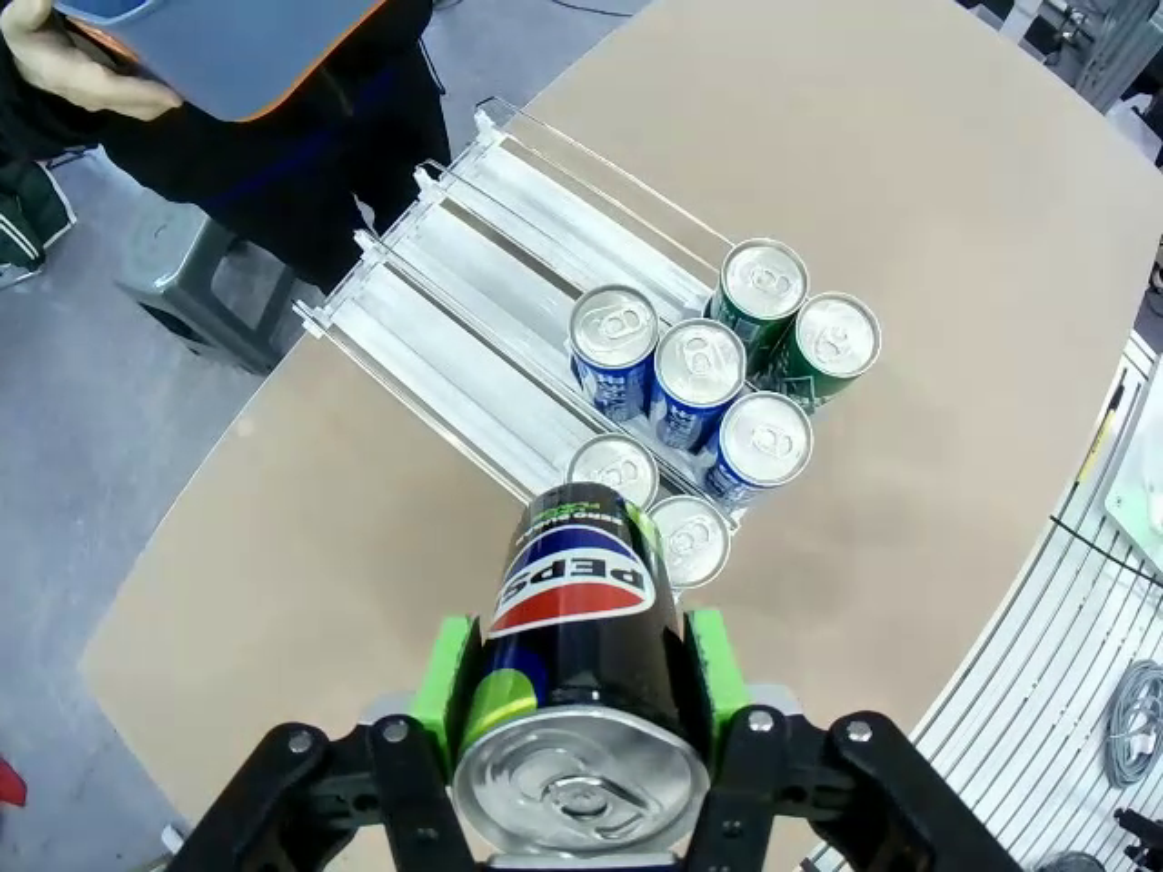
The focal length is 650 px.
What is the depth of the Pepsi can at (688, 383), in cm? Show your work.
Actual size ≈ 4.7 cm
Opposite edges: (654, 381), (739, 387)
Size in pixels = √((739 - 654)² + (387 - 381)²) = 85 px
Depth = focal length · actual size / size in pixels = 650 · 4.7 / 85 = 35.9 cm
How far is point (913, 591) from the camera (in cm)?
45.6
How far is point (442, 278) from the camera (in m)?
0.523
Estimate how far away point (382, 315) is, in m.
0.520
